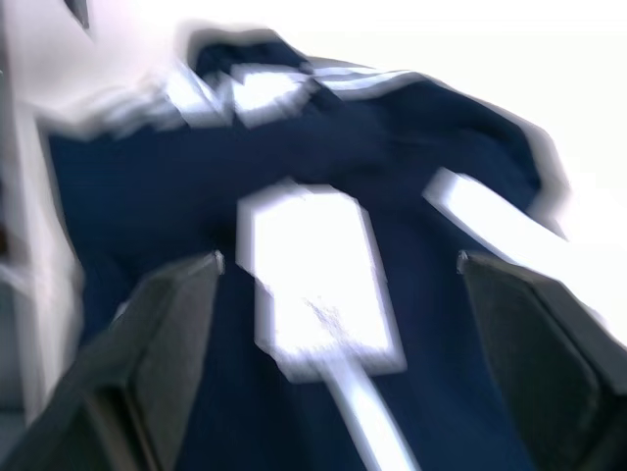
Check the photo: how much farther is pixel (511, 203) than pixel (544, 350)? 168 mm farther.
Depth ordering question: pixel (383, 130) in front of pixel (520, 383) relative to the camera? True or false? False.
What's the camera's distance to pixel (381, 76)? Roughly 296 mm from the viewpoint.
Looking at this photo, what's the depth of pixel (332, 97)? Roughly 280 mm.
